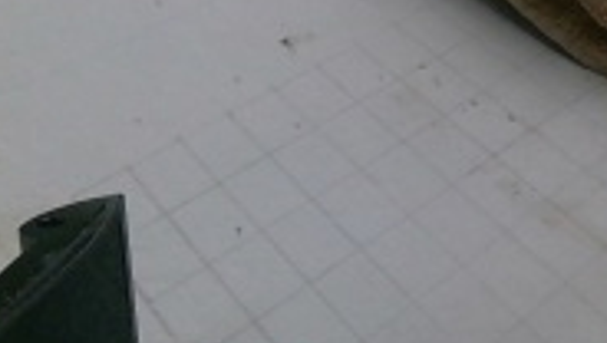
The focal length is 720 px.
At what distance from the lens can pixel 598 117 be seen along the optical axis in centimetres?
25.0

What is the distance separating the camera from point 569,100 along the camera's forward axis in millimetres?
256

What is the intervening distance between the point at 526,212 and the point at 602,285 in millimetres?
32

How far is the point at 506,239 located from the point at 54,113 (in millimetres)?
158

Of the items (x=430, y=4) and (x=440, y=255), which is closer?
(x=440, y=255)

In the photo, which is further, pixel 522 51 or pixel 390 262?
pixel 522 51

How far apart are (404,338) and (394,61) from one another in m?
0.114

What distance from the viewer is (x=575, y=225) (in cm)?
21.9

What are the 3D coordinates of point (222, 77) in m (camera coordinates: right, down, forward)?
(-0.029, -0.034, 0.264)

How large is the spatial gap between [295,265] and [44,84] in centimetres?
11.9

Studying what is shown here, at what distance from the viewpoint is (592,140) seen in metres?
0.243

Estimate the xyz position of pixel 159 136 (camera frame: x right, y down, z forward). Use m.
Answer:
(-0.048, -0.011, 0.245)

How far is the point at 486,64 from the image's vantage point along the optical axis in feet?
0.879

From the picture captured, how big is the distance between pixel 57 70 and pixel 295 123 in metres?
0.091

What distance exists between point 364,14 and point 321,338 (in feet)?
0.469

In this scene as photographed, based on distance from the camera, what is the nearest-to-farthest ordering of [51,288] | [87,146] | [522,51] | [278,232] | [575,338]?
[51,288]
[575,338]
[278,232]
[87,146]
[522,51]

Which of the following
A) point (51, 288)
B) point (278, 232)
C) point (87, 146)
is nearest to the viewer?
point (51, 288)

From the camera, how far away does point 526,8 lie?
26.9 centimetres

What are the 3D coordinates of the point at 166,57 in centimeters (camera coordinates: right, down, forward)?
(-5.0, -4.2, 27.1)

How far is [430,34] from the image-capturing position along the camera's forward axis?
0.279 meters

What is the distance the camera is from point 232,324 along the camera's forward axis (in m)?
0.199

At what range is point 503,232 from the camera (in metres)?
0.218

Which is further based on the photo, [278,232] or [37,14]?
[37,14]
